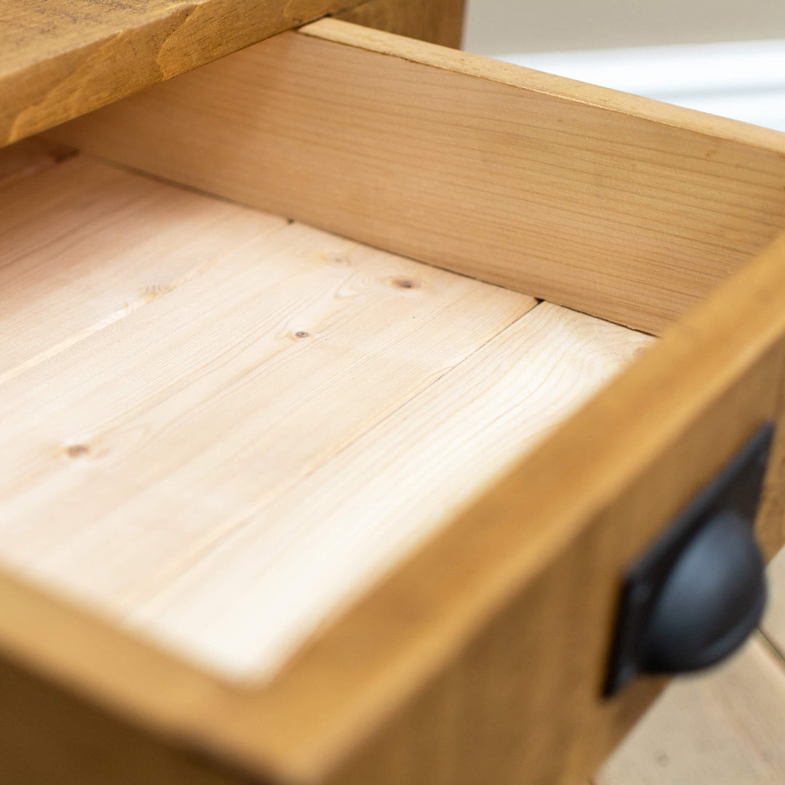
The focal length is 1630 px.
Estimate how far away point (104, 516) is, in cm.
54.8
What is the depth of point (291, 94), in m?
0.706
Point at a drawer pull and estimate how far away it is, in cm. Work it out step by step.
Position in the image: (697, 579)
Edge pixels: (612, 693), (773, 429)
Size in pixels = √((773 − 612)² + (693 − 429)²) = 309 px
Physical size ≈ 9.0 cm
Depth = focal length × physical size / size in pixels = 1630 × 9.0 / 309 = 47.5 cm
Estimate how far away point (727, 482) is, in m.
0.488
